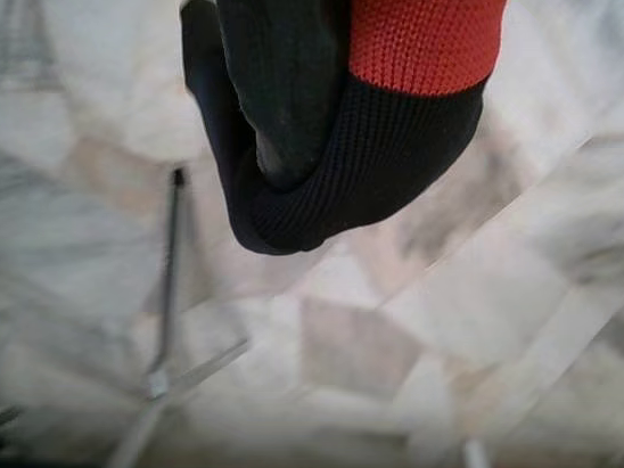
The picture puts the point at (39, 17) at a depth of 73.9 cm.
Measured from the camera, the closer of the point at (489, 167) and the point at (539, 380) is the point at (489, 167).
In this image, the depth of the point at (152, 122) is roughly 79.3 cm.
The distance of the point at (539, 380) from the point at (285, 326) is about 56.0 cm.
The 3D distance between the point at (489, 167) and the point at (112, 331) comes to 85.5 cm.
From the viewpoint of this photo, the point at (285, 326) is 97.4 cm away.
